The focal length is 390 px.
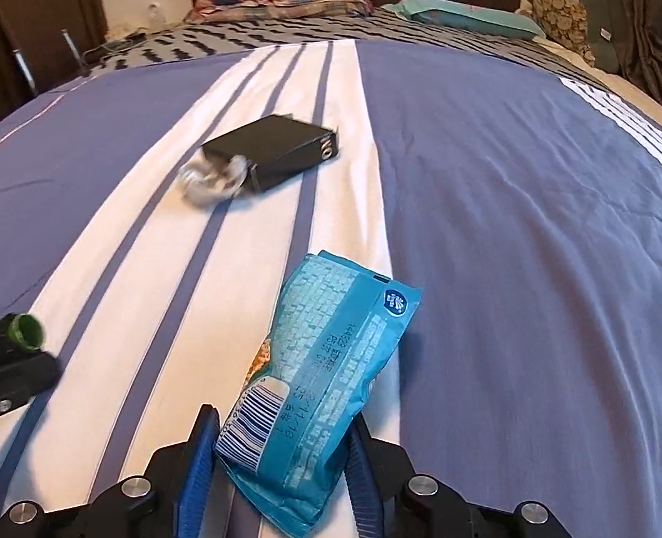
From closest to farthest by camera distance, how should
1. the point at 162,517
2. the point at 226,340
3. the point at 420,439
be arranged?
the point at 162,517 → the point at 420,439 → the point at 226,340

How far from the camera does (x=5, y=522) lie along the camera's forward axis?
0.042 metres

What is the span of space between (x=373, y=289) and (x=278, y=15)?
1394 millimetres

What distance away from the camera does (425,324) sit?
15.5cm

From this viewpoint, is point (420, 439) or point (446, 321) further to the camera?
point (446, 321)

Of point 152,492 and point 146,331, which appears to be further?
point 146,331

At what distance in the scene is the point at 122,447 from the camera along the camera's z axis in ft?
0.371

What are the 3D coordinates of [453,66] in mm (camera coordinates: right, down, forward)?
(208, -334, 550)

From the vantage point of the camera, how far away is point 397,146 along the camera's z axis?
0.956 feet

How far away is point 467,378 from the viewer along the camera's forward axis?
0.135m

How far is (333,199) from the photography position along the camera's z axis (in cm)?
23.1

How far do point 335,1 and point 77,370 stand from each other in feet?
4.636

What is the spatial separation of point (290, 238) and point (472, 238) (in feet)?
0.323

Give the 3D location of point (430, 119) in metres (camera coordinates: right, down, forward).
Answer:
(0.098, -0.144, 0.343)

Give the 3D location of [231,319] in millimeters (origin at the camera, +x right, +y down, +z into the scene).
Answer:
(-43, 21, 162)

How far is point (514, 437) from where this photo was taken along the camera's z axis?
0.116m

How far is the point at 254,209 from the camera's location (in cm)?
22.8

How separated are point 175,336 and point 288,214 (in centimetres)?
10.0

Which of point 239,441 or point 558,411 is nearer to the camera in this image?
point 239,441

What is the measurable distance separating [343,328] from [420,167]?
18.8 cm

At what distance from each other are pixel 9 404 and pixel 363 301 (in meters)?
0.140

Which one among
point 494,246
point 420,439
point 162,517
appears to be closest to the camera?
point 162,517

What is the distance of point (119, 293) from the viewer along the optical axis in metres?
0.178
